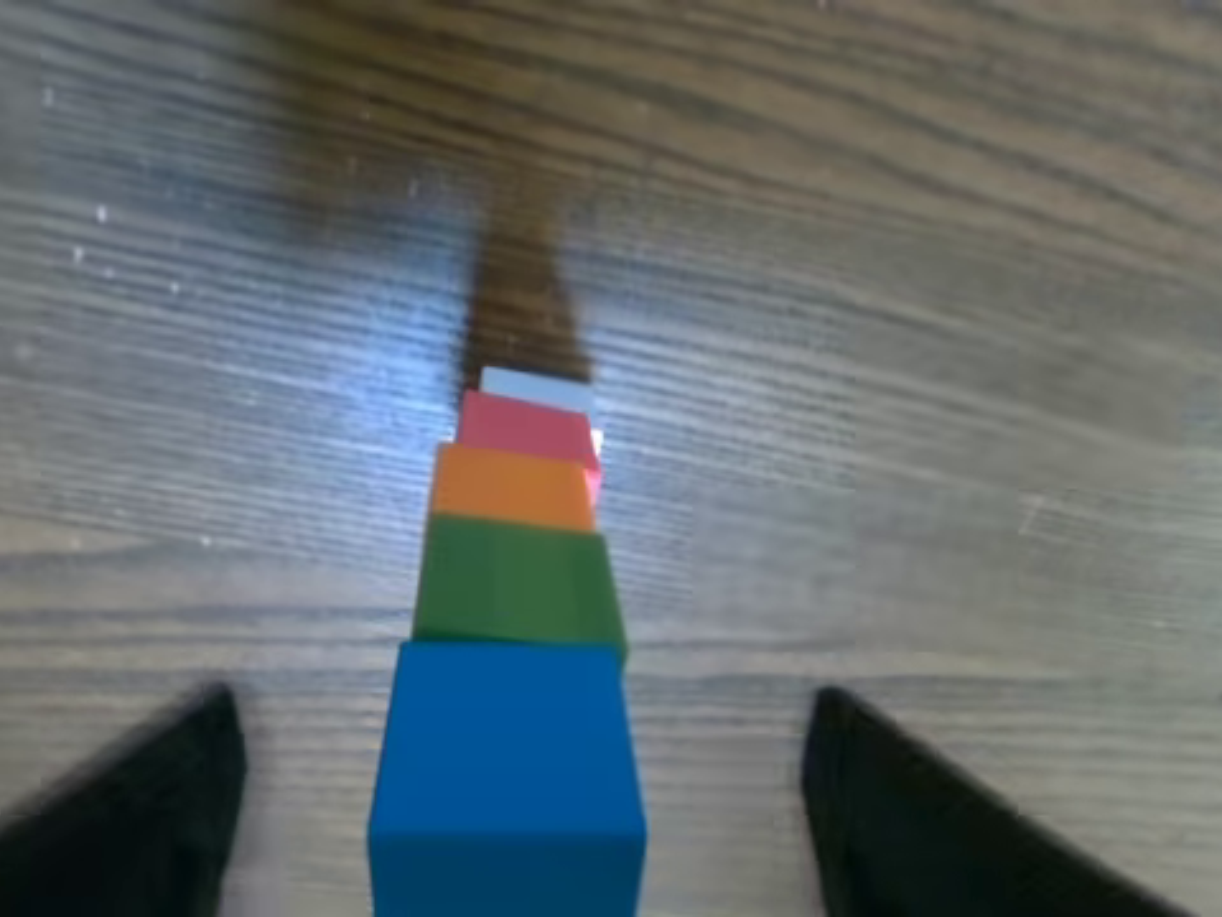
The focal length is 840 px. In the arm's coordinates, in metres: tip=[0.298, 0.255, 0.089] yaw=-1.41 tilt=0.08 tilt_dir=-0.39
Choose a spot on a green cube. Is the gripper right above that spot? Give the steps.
Green cube: at (515, 587)
Going straight down, the gripper lands at: (527, 699)
Error right in the picture ≈ -0.001 m
Error up in the picture ≈ 0.003 m
Picture right, in the arm's axes = (cos(yaw), sin(yaw)) = (cos(-1.41), sin(-1.41)) = (0.160, -0.987)
Picture up, in the arm's axes = (-sin(yaw), cos(yaw)) = (0.987, 0.160)
Move = error right × picture right + error up × picture up = -0.001 × (0.160, -0.987) + 0.003 × (0.987, 0.160) = (0.003, 0.001) m
Target = tip + move = (0.298, 0.255) + (0.003, 0.001) = (0.301, 0.256) m
Distance to move = √(0.003² + 0.001²) = 0.003 m
Lined up (within 0.02 m)? 0.003 < 0.02, so yes
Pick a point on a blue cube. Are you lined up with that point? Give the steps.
Blue cube: at (510, 826)
Going straight down, the gripper lands at: (527, 699)
Error right in the picture ≈ -0.003 m
Error up in the picture ≈ -0.005 m
Picture right, in the arm's axes = (cos(yaw), sin(yaw)) = (cos(-1.41), sin(-1.41)) = (0.160, -0.987)
Picture up, in the arm's axes = (-sin(yaw), cos(yaw)) = (0.987, 0.160)
Move = error right × picture right + error up × picture up = -0.003 × (0.160, -0.987) + (-0.005) × (0.987, 0.160) = (-0.005, 0.002) m
Target = tip + move = (0.298, 0.255) + (-0.005, 0.002) = (0.293, 0.257) m
Distance to move = √((-0.005)² + 0.002²) = 0.005 m
Lined up (within 0.02 m)? 0.005 < 0.02, so yes
